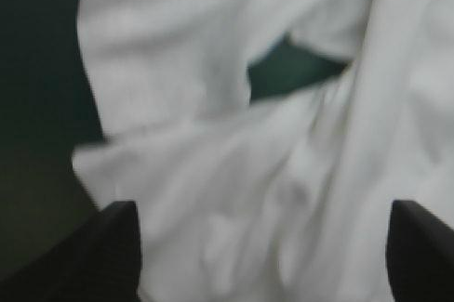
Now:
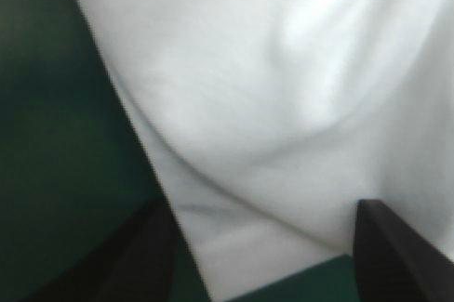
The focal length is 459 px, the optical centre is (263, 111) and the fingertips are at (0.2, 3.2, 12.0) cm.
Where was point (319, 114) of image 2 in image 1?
[224, 287]
